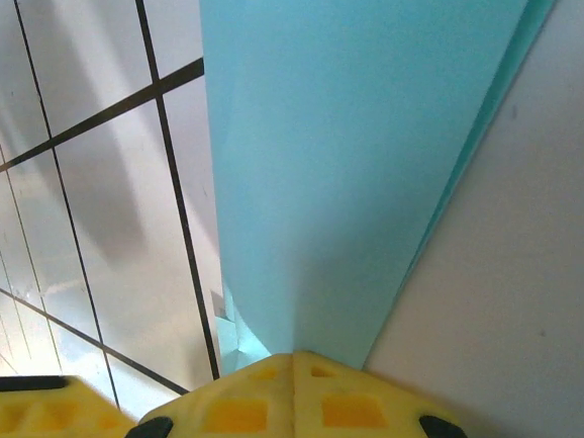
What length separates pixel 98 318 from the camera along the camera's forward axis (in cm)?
18.8

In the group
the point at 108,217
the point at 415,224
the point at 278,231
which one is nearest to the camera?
the point at 415,224

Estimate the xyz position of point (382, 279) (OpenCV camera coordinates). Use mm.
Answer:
(16, 11, 73)

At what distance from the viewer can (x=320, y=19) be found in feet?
0.22

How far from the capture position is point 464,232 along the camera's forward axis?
0.06m

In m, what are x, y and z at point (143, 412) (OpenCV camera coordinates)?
(-0.067, 0.087, 0.175)

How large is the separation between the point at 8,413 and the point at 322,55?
0.405 ft

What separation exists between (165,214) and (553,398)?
0.341ft

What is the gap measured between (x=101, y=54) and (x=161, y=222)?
5.8 cm

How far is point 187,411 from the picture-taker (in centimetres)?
6.5

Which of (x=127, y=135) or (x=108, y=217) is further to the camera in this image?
(x=108, y=217)

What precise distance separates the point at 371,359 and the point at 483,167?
43 mm

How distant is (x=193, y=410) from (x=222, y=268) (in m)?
0.04

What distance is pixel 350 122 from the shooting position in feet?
0.23

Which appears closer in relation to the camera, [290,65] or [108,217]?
[290,65]

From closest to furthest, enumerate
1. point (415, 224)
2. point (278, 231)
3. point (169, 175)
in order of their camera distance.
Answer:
point (415, 224) → point (278, 231) → point (169, 175)

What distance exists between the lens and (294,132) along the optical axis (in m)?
0.08

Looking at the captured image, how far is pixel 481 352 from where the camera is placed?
0.06 meters

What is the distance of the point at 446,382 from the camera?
0.225 ft

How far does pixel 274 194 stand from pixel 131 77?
2.56 inches

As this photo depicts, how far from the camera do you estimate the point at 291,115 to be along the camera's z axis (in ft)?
0.26

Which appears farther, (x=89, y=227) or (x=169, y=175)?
(x=89, y=227)

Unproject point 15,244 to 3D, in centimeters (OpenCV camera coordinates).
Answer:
(-19.6, 1.8, 27.7)
